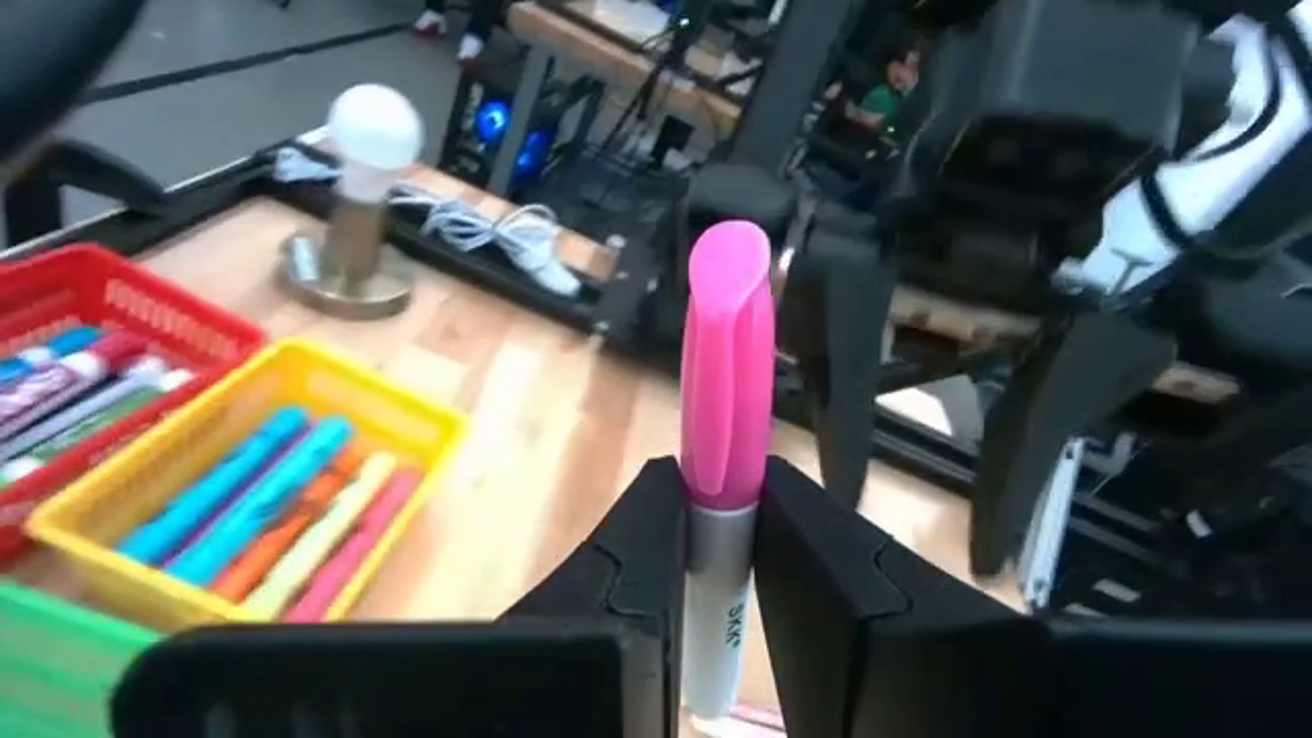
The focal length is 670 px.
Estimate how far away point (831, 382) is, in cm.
18.9
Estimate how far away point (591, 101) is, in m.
2.90
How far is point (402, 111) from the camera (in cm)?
44.1
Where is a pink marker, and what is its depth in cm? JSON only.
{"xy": [730, 306], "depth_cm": 8.1}
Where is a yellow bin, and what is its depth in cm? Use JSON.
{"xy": [294, 376], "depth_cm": 36.3}
